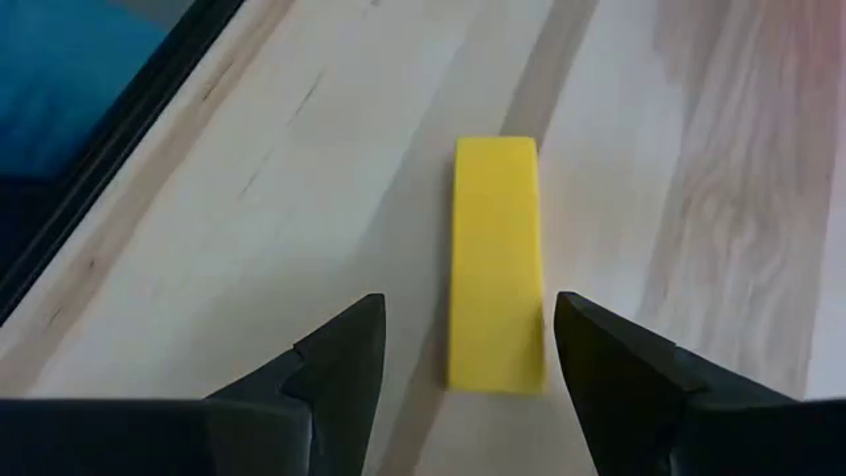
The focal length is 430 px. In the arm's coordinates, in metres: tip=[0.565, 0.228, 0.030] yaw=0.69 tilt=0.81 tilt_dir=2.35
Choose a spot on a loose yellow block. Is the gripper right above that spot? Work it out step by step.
Loose yellow block: at (496, 262)
Where the gripper would land: (469, 316)
Gap right in the picture ≈ 0.009 m
Gap up in the picture ≈ 0.015 m
Picture right, in the arm's axes = (cos(yaw), sin(yaw)) = (cos(0.69), sin(0.69)) = (0.771, 0.637)
Picture up, in the arm's axes = (-sin(yaw), cos(yaw)) = (-0.637, 0.771)
Move = gap right · picture right + gap up · picture up = 0.009 · (0.771, 0.637) + 0.015 · (-0.637, 0.771) = (-0.003, 0.017) m
Target = tip + move = (0.565, 0.228) + (-0.003, 0.017) = (0.562, 0.245) m
Distance to move = √((-0.003)² + 0.017²) = 0.017 m
Lined up (within 0.02 m)? 0.017 < 0.02, so yes
